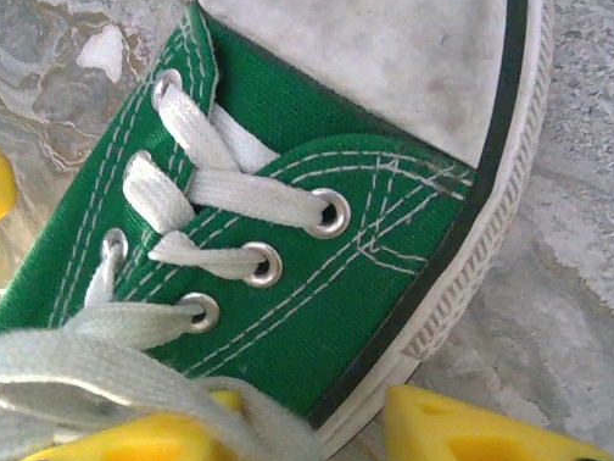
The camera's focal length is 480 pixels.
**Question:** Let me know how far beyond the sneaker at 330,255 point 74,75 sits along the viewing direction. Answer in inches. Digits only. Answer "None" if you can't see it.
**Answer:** 2.9

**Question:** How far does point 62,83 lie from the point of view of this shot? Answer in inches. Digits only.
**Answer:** 6.6

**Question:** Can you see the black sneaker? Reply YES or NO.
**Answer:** NO

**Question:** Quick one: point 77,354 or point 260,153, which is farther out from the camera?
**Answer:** point 260,153

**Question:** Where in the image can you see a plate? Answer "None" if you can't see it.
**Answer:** None

